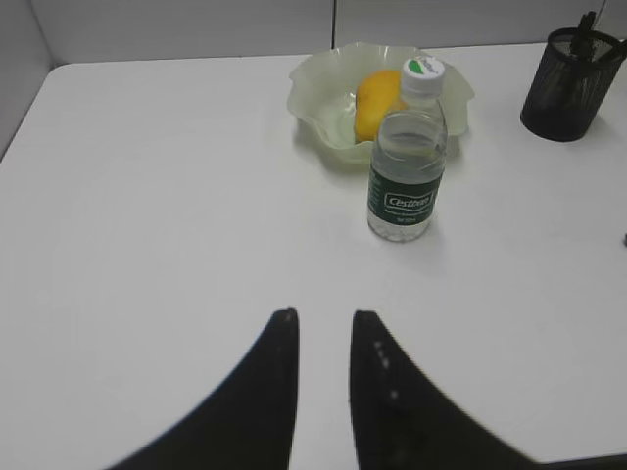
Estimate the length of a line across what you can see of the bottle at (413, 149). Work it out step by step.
Physical span ≈ 5.8 cm
Opposite edges: (374, 144), (445, 153)
Span in pixels = √((445 - 374)² + (153 - 144)²) = 72 px
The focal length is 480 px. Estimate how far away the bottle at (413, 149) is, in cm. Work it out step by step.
Depth = focal length × physical span / span in pixels = 480 × 5.8 / 72 = 38.7 cm
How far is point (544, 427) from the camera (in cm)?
34.6
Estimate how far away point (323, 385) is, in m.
0.37
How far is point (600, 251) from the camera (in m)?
0.46
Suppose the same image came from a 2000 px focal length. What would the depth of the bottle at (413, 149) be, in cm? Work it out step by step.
Depth = focal length × physical span / span in pixels = 2000 × 5.8 / 72 = 161.1 cm
